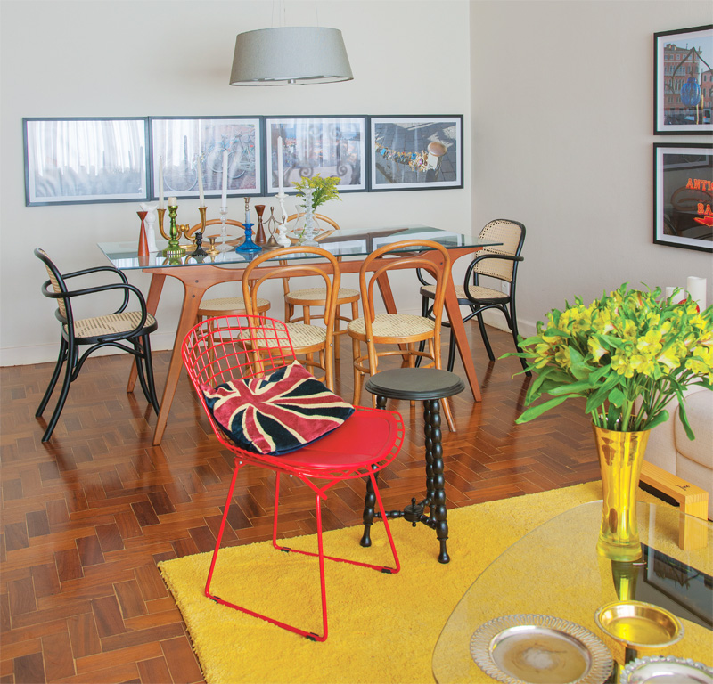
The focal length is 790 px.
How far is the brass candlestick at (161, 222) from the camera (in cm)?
415.6
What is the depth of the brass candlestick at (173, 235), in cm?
404.7
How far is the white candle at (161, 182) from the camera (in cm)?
415.2
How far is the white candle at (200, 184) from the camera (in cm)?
425.4
